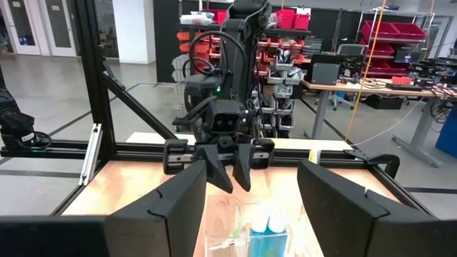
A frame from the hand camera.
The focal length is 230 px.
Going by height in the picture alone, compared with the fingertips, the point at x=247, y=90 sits higher.
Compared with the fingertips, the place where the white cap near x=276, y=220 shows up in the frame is lower.
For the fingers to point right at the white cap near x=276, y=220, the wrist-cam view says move down.
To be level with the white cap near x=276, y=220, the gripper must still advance 17.2cm.
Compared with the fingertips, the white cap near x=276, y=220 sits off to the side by 5.7cm right.
